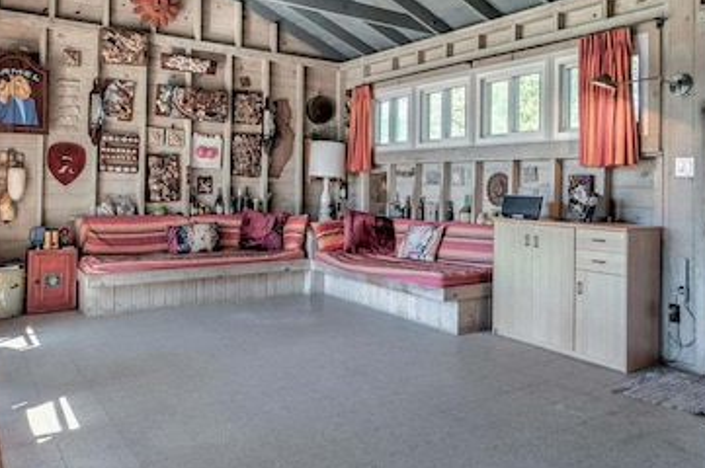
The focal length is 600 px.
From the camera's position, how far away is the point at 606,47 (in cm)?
457

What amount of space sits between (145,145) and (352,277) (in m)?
2.79

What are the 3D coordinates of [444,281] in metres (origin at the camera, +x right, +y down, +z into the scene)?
(0.78, 0.39, 5.07)

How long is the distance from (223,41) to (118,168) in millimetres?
1985

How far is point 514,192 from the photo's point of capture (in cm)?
568

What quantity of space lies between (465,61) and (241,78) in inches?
114

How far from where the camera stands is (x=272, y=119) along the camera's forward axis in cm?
752

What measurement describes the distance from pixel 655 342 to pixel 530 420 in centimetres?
161

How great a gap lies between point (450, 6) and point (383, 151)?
203cm

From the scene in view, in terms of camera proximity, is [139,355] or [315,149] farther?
[315,149]

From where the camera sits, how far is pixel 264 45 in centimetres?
752

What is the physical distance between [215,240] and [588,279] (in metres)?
4.13

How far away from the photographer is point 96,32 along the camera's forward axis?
6.52 m

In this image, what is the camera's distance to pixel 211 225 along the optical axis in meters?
6.86

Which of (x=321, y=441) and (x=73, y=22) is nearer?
(x=321, y=441)

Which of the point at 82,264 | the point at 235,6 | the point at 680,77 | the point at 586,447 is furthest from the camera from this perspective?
the point at 235,6

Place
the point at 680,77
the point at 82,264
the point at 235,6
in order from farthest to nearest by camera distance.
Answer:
the point at 235,6 → the point at 82,264 → the point at 680,77

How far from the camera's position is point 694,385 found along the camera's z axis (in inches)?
151

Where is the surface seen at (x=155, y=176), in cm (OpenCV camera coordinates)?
(-223, -68, 691)

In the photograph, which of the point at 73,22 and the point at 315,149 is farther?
the point at 315,149

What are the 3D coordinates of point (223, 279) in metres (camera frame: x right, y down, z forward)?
(-1.36, 0.46, 6.52)

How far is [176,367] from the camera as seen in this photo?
4.19 m

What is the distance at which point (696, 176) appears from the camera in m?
4.01
